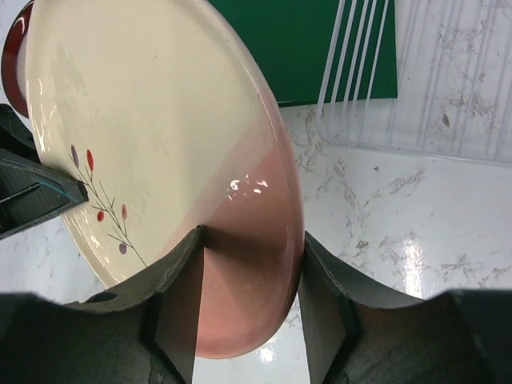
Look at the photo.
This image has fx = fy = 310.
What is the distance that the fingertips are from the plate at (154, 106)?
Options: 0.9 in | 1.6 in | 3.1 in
3.1 in
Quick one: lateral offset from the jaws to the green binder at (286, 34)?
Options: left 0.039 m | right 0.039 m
right 0.039 m
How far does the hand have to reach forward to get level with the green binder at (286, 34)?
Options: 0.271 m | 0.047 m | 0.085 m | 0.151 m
0.271 m
